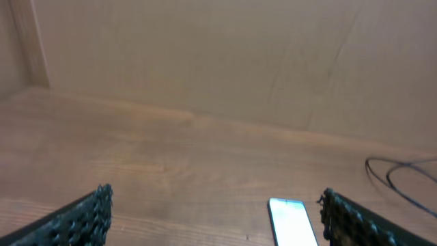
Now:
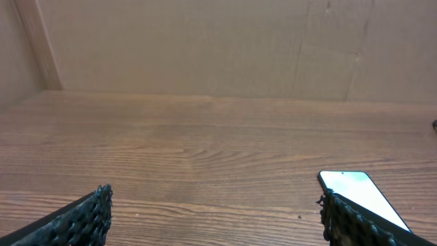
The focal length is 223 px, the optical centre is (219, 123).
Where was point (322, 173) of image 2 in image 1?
[271, 200]
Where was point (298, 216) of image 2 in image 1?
[247, 238]
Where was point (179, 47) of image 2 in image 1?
[167, 67]
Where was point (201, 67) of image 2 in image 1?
[185, 87]
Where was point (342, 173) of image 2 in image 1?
[286, 201]
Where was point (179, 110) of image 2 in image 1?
[162, 125]
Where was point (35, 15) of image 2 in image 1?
[29, 17]
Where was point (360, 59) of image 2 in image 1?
[321, 98]
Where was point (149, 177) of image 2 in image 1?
[133, 194]
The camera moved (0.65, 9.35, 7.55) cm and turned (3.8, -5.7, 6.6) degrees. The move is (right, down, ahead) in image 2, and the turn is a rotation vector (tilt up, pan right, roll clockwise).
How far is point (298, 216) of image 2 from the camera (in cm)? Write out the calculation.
Match in image 1: (247, 238)
Lens distortion: small
Without the rotation = (247, 238) rotated by (-3.8, 5.7, -6.6) degrees = (286, 255)
Disparity in y = 255 - 216 = 39 px
Pixels from centre = 255 - 123 = 132 px
Depth = (focal length * move down - pixels from centre * move ahead) / disparity = (223 * 9.35 - 132 * 7.55) / 39 = (2085.05 - 996.6) / 39 = 1088.45 / 39 = 27.9 cm
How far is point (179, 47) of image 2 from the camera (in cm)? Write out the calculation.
Match in image 1: (167, 67)
Lens distortion: small
Without the rotation = (167, 67) rotated by (-3.8, 5.7, -6.6) degrees = (185, 88)
Disparity in y = 88 - 47 = 41 px
Pixels from centre = 88 - 123 = -35 px
Depth = (focal length * move down - pixels from centre * move ahead) / disparity = (223 * 9.35 - (-35) * 7.55) / 41 = (2085.05 - (-264.25)) / 41 = 2349.3 / 41 = 57.3 cm
